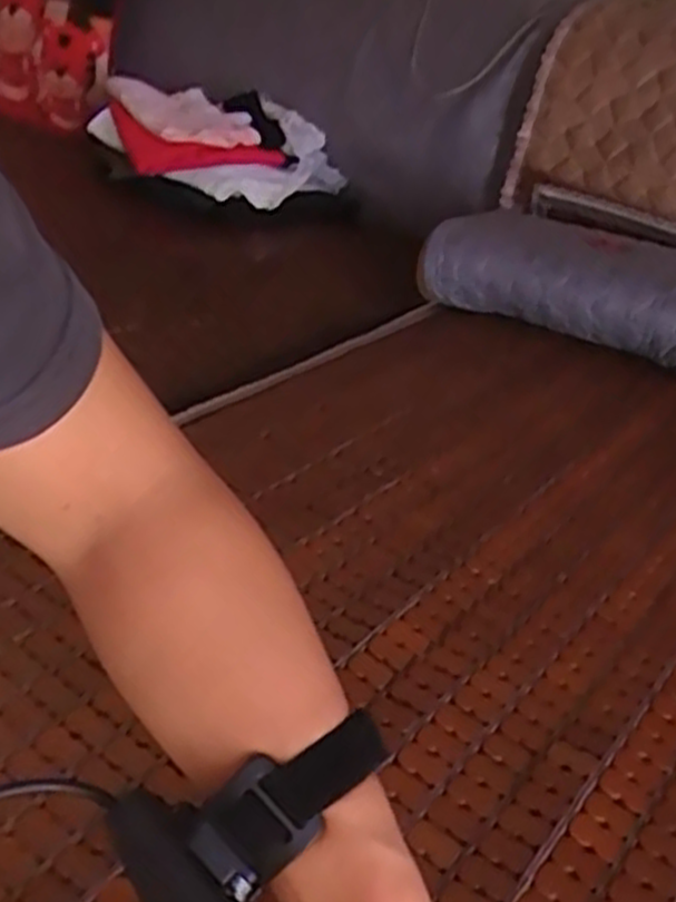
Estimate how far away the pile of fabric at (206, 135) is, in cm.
129.9
